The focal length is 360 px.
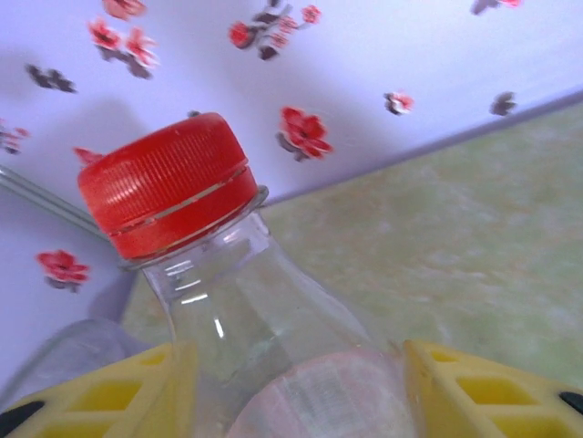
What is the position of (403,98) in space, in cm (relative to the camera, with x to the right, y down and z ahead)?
(15.8, -17.6, 51.3)

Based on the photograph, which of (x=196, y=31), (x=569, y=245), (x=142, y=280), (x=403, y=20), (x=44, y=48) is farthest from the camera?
(x=142, y=280)

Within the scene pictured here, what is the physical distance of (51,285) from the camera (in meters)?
0.778

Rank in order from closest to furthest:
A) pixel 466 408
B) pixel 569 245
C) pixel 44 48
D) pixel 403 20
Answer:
pixel 466 408, pixel 569 245, pixel 403 20, pixel 44 48

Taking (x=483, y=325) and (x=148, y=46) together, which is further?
(x=148, y=46)

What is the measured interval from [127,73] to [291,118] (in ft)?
0.833

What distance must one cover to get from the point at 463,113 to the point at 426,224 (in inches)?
6.96

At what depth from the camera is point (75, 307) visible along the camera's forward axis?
80.8 centimetres

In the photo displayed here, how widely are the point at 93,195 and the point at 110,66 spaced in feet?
1.837

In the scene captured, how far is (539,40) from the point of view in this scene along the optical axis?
428 mm

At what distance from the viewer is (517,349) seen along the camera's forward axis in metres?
0.364

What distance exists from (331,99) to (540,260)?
34.3cm

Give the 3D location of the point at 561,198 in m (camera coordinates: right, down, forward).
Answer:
(0.317, -0.025, 0.415)

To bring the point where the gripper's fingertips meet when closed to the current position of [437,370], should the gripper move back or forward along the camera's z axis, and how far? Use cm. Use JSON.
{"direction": "back", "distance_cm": 2.0}

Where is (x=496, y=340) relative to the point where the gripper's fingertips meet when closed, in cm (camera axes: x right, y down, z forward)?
(21.6, 9.4, 28.6)

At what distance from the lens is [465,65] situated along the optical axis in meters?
0.463

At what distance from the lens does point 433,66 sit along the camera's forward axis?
46.9 centimetres

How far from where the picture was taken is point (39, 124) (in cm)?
63.0

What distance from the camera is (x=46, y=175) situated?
75.1 cm

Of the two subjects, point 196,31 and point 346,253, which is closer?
point 196,31

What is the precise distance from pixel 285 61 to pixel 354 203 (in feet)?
0.810

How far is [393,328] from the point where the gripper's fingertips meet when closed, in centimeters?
39.2

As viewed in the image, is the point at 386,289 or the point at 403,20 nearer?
the point at 403,20

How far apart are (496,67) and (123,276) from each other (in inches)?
36.15

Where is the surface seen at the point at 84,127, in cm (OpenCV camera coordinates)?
(-37.3, -16.4, 62.6)

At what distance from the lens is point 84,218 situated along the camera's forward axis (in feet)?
2.796

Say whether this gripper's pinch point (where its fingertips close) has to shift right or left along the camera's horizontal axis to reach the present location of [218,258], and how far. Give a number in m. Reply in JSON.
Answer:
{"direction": "left", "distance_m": 0.018}
